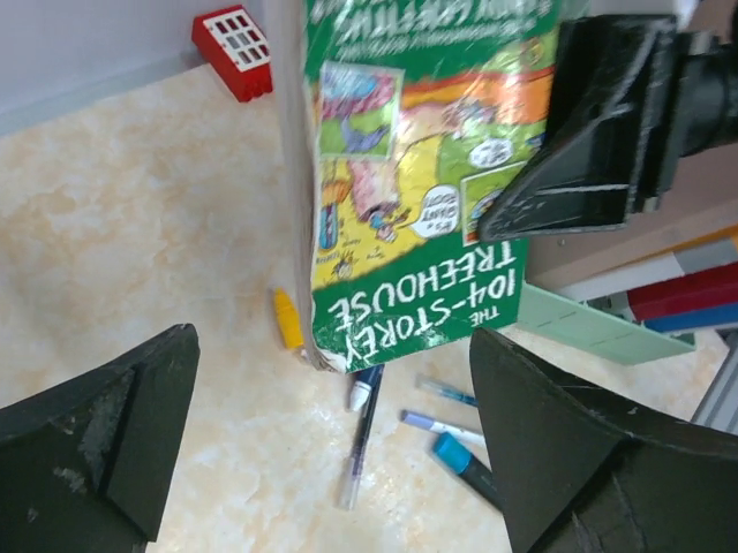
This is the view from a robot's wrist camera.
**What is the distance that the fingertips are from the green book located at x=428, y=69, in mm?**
It measures 132 mm.

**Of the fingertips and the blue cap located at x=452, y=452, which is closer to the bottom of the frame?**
The blue cap located at x=452, y=452 is nearer the bottom of the frame than the fingertips.

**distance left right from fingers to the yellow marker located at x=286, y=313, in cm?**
It comes to 4.2 cm left.

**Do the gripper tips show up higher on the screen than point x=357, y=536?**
Yes.

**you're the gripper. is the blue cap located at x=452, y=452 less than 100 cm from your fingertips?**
yes

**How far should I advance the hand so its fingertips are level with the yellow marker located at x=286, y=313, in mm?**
200 mm in the pointing direction.

